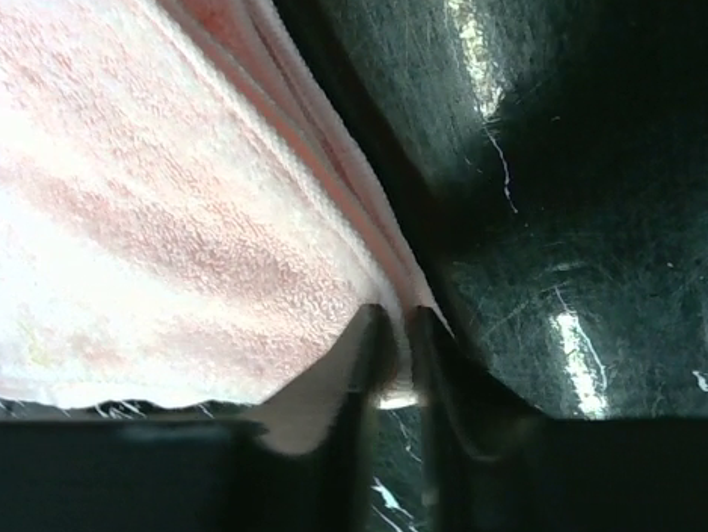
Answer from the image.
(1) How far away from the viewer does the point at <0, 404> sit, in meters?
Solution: The depth is 0.432m.
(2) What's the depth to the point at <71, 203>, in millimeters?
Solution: Depth: 205mm.
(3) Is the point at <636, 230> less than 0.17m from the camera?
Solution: Yes
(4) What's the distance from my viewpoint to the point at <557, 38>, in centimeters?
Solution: 10.4cm, roughly.
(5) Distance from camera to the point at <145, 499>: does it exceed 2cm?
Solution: Yes
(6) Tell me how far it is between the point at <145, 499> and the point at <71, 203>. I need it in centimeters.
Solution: I'd say 19.4cm.
